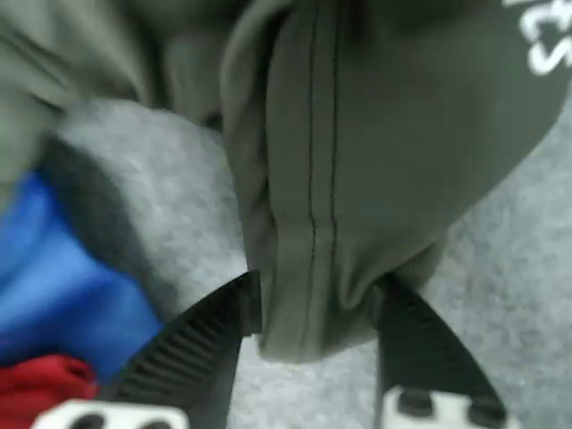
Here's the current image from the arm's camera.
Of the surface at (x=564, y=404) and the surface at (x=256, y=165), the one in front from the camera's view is the surface at (x=256, y=165).
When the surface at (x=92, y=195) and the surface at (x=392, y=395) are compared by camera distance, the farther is the surface at (x=92, y=195).
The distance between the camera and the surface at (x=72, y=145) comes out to 13 cm.
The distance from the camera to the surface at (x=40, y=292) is 12 cm.
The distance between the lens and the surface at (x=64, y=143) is 13 cm.
